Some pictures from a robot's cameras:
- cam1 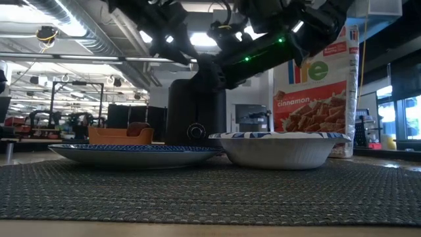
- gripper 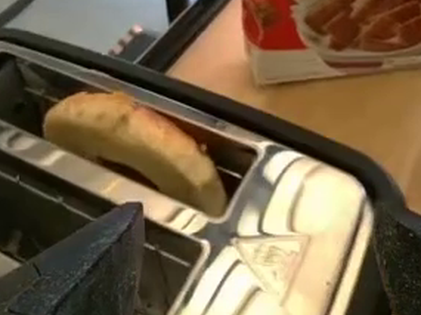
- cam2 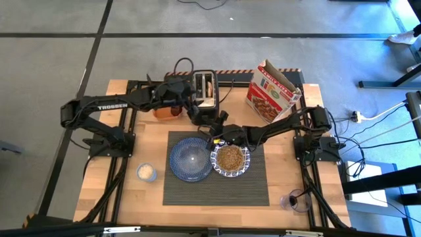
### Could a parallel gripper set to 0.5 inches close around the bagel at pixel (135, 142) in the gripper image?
no

